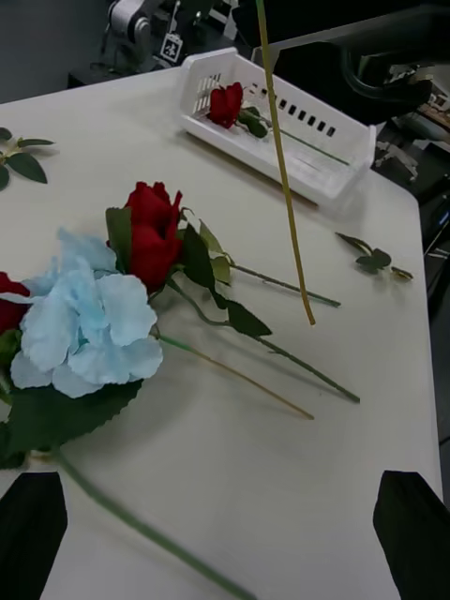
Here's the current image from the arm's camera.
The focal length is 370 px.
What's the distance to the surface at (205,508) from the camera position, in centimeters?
27.7 centimeters
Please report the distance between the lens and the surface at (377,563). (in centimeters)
29.6 centimeters
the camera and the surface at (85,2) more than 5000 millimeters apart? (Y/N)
N
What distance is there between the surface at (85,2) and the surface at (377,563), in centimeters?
493.2 centimeters
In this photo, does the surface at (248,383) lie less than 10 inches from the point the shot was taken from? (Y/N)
N
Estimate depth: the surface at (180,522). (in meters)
0.264 meters
